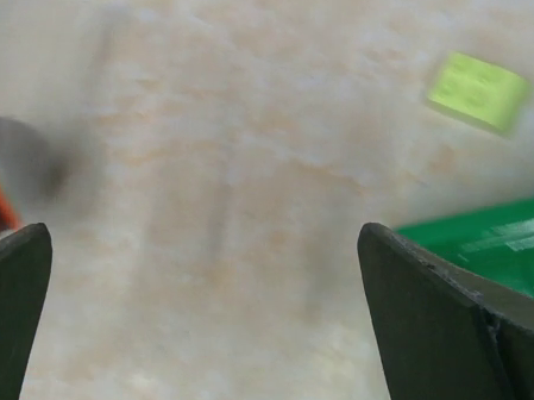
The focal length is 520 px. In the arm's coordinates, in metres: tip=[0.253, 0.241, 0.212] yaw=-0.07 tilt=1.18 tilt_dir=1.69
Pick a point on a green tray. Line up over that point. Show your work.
Green tray: pixel (531, 244)
Spot straight below the gripper: (333, 271)
Gap right in the picture ≈ 0.109 m
Gap up in the picture ≈ 0.012 m
Picture right, in the arm's axes = (cos(yaw), sin(yaw)) = (cos(-0.07), sin(-0.07)) = (0.998, -0.070)
Picture up, in the arm's axes = (-sin(yaw), cos(yaw)) = (0.070, 0.998)
Move = gap right × picture right + gap up × picture up = 0.109 × (0.998, -0.070) + 0.012 × (0.070, 0.998) = (0.110, 0.004) m
New position = tip + move = (0.253, 0.241) + (0.110, 0.004) = (0.363, 0.245) m
Length of the move = √(0.110² + 0.004²) = 0.110 m
Lined up before moving (within 0.02 m)? 0.110 ≥ 0.02, so no
